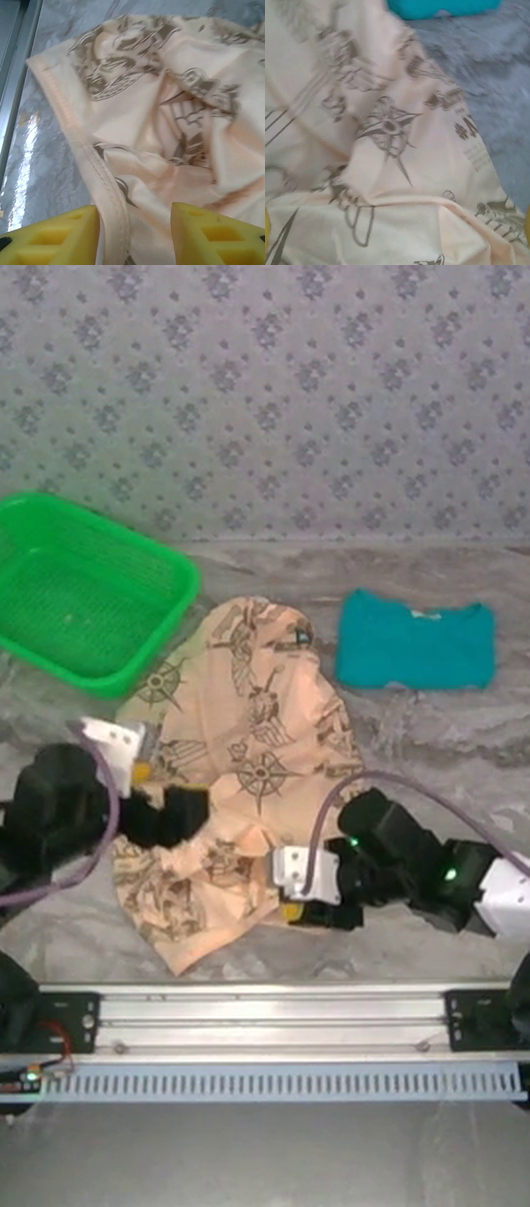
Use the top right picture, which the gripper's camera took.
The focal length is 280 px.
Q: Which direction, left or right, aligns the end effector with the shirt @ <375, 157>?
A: left
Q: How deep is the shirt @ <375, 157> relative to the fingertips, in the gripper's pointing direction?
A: approximately 0.125 m
